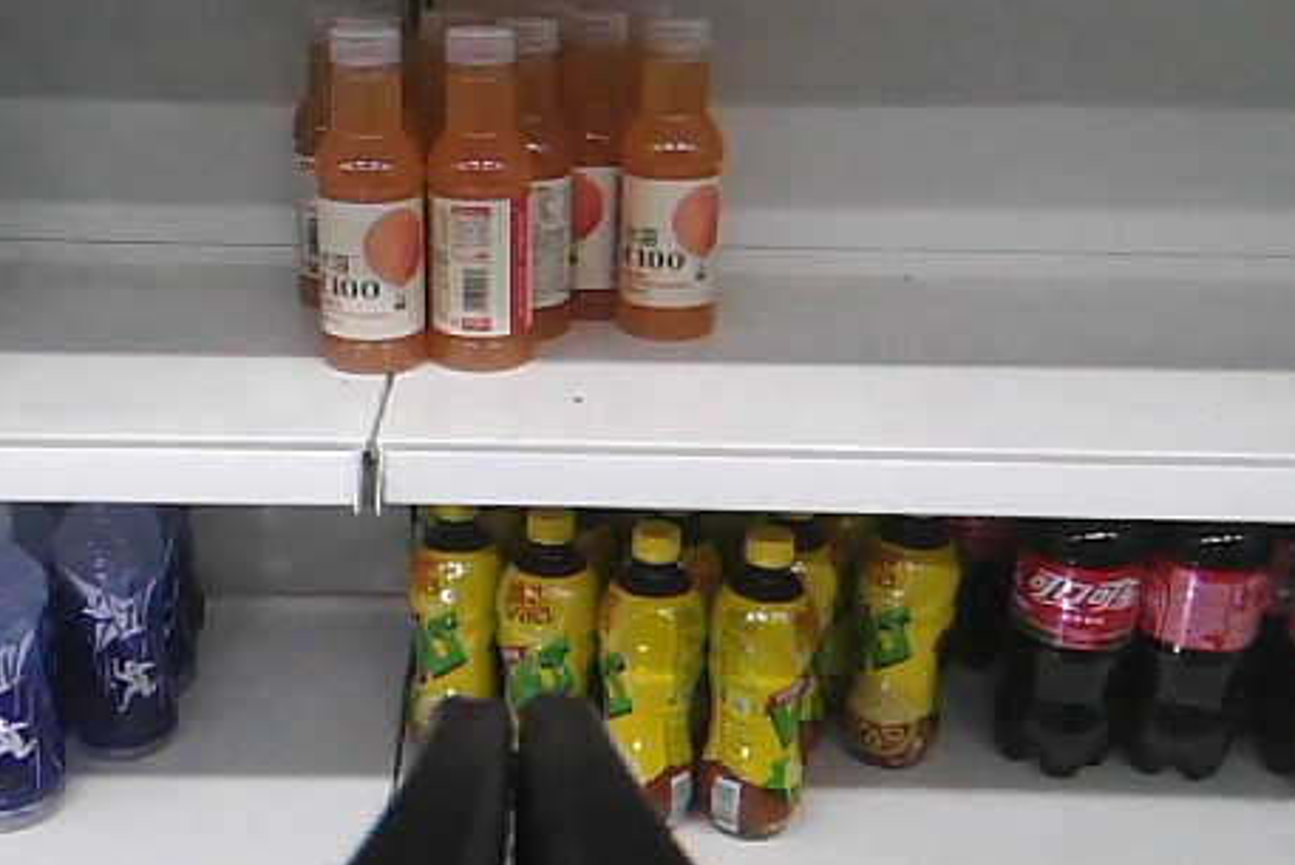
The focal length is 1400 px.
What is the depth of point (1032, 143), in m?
1.020
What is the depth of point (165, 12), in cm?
100.1
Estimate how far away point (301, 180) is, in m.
0.940
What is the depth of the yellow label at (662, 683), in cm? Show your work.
True size ≈ 6.0 cm
Edges: (602, 683), (698, 683)
Apparent size = 698 − 602 = 96 px
Distance from the camera = focal length × true size ÷ apparent size = 1400 × 6.0 ÷ 96 = 87.5 cm
